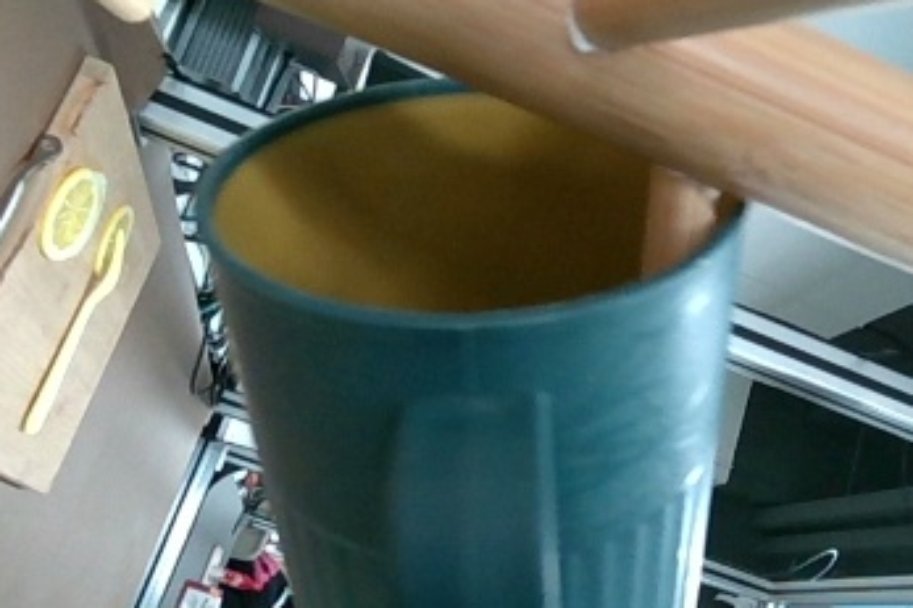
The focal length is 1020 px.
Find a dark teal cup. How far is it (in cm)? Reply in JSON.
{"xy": [480, 404], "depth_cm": 11.6}
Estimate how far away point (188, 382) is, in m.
1.43
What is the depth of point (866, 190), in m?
0.13
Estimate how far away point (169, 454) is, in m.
1.51
